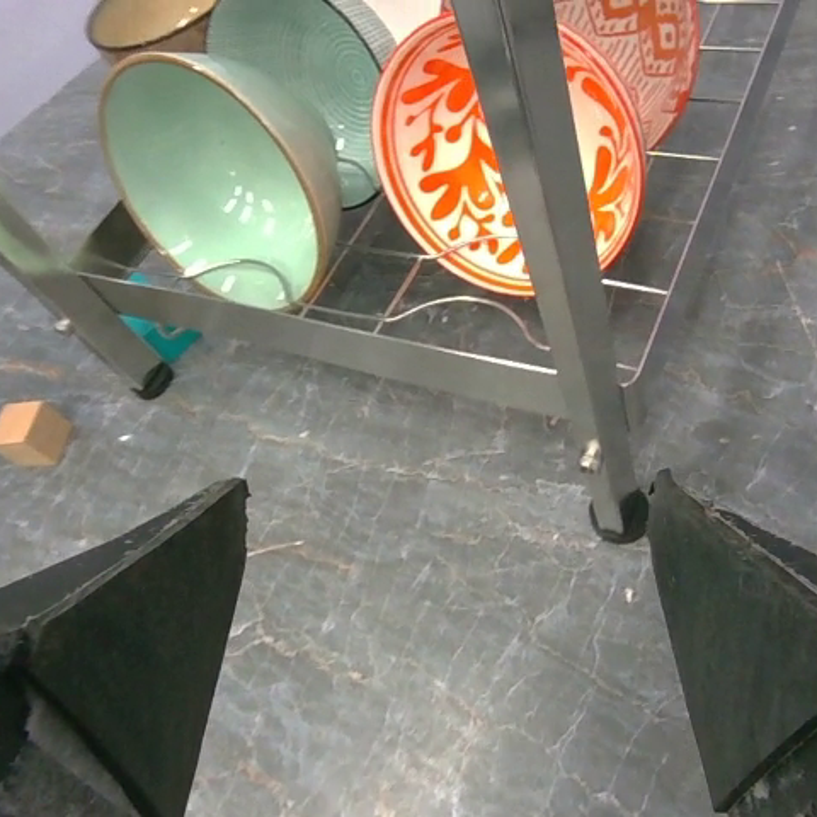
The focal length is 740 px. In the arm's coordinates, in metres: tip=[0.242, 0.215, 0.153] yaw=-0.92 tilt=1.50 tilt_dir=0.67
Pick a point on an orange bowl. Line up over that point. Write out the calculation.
Orange bowl: at (429, 128)
Going straight down, the gripper lands at: (553, 681)
Offset right in the image ≈ -0.021 m
Offset up in the image ≈ 0.194 m
Image right, in the arm's axes = (cos(yaw), sin(yaw)) = (cos(-0.92), sin(-0.92)) = (0.606, -0.796)
Image up, in the arm's axes = (-sin(yaw), cos(yaw)) = (0.796, 0.606)
Move = offset right × image right + offset up × image up = -0.021 × (0.606, -0.796) + 0.194 × (0.796, 0.606) = (0.142, 0.134) m
Goal = tip + move = (0.242, 0.215) + (0.142, 0.134) = (0.384, 0.349) m
Length of the move = √(0.142² + 0.134²) = 0.195 m
Lined up before moving (within 0.02 m)? 0.195 ≥ 0.02, so no
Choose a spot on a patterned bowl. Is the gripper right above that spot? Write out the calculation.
Patterned bowl: at (315, 43)
Going straight down, the gripper lands at: (553, 681)
Offset right in the image ≈ -0.072 m
Offset up in the image ≈ 0.256 m
Image right, in the arm's axes = (cos(yaw), sin(yaw)) = (cos(-0.92), sin(-0.92)) = (0.606, -0.796)
Image up, in the arm's axes = (-sin(yaw), cos(yaw)) = (0.796, 0.606)
Move = offset right × image right + offset up × image up = -0.072 × (0.606, -0.796) + 0.256 × (0.796, 0.606) = (0.160, 0.212) m
Goal = tip + move = (0.242, 0.215) + (0.160, 0.212) = (0.402, 0.427) m
Length of the move = √(0.160² + 0.212²) = 0.266 m
Lined up (within 0.02 m)? 0.266 ≥ 0.02, so no
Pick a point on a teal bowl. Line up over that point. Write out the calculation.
Teal bowl: at (220, 152)
Going straight down, the gripper lands at: (553, 681)
Offset right in the image ≈ -0.118 m
Offset up in the image ≈ 0.210 m
Image right, in the arm's axes = (cos(yaw), sin(yaw)) = (cos(-0.92), sin(-0.92)) = (0.606, -0.796)
Image up, in the arm's axes = (-sin(yaw), cos(yaw)) = (0.796, 0.606)
Move = offset right × image right + offset up × image up = -0.118 × (0.606, -0.796) + 0.210 × (0.796, 0.606) = (0.096, 0.221) m
Goal = tip + move = (0.242, 0.215) + (0.096, 0.221) = (0.338, 0.436) m
Length of the move = √(0.096² + 0.221²) = 0.241 m
Lined up before moving (within 0.02 m)? 0.241 ≥ 0.02, so no
